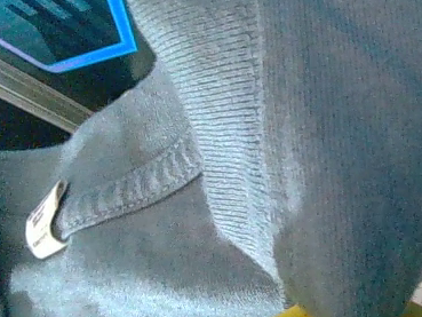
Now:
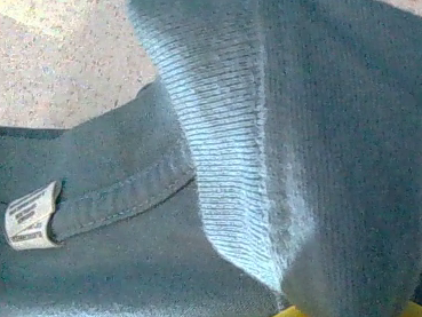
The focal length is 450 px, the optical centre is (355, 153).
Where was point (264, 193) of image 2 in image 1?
moved
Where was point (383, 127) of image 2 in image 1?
moved
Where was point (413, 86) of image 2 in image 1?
moved
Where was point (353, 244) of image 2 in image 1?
moved
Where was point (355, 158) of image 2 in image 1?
moved
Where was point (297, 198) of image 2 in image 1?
moved
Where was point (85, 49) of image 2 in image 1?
out of view
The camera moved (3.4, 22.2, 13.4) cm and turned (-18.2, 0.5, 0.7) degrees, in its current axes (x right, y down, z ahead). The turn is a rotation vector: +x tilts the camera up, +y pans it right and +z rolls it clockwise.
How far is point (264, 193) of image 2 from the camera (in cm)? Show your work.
Match in image 1: it moved, so can't triangulate
Depth ≈ 7.1 cm
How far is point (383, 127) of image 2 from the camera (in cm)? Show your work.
Match in image 1: it moved, so can't triangulate
Depth ≈ 7.1 cm
